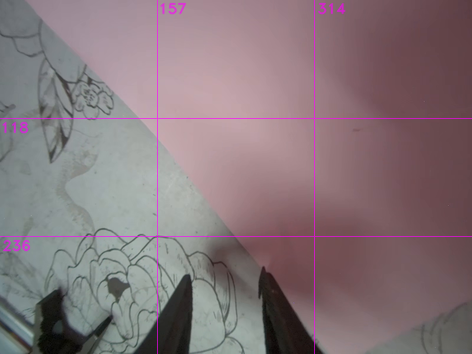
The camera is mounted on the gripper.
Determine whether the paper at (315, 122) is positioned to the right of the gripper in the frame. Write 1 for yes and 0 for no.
1
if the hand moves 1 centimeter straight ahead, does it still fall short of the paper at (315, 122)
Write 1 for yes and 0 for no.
1
